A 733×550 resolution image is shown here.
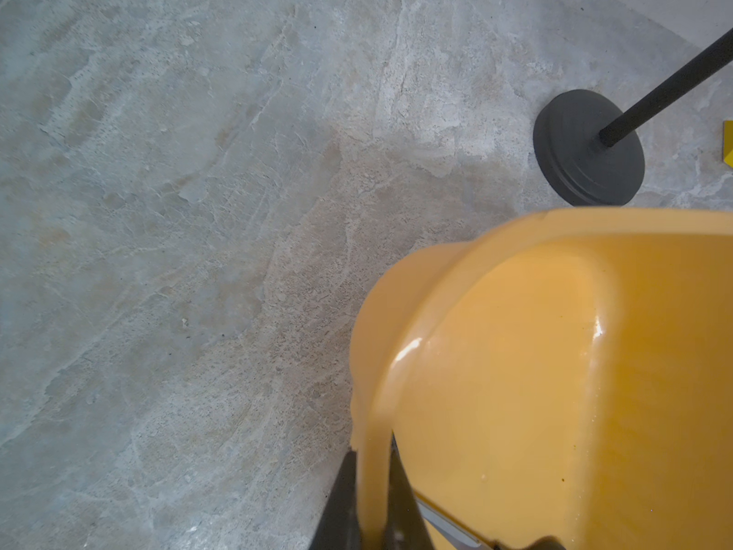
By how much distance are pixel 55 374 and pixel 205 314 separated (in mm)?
75

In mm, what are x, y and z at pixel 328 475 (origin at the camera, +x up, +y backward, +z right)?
(-110, -176, -22)

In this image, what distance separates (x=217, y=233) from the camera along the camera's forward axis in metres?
0.20

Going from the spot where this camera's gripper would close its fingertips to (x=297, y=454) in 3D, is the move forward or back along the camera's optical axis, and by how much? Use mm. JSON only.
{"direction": "forward", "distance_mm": 83}

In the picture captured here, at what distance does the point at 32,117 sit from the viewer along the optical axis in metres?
0.19

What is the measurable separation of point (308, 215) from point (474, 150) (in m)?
0.15

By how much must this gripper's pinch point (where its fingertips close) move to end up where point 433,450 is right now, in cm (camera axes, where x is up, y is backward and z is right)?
(-2.6, -5.4, 2.9)

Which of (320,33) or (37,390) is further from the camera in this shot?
(320,33)

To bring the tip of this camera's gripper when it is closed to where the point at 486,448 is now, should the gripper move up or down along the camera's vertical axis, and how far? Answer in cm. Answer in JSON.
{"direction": "down", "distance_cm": 3.1}

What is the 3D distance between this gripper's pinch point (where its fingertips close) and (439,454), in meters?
0.07

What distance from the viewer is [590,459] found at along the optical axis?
0.17 metres

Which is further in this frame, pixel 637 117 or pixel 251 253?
pixel 637 117

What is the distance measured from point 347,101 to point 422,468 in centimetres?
23.7

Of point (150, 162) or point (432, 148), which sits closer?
point (150, 162)

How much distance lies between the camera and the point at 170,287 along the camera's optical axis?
18.5 centimetres

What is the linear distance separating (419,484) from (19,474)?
19.4 cm

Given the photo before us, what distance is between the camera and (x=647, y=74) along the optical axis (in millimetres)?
336

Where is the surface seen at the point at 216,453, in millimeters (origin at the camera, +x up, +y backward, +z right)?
(-92, -169, -82)

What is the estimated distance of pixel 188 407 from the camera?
0.17 m

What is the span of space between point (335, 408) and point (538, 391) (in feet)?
0.38

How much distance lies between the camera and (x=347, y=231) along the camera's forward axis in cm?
21.7

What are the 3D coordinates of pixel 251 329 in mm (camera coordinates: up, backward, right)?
(-31, -188, -70)

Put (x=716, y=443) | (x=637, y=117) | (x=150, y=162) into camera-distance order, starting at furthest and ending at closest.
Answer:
(x=637, y=117), (x=150, y=162), (x=716, y=443)

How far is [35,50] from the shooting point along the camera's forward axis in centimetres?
20.2

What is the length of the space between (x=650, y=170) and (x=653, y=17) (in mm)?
204

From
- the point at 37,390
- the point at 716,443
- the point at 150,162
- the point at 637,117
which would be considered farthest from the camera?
the point at 637,117

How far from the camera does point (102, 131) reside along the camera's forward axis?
0.20m
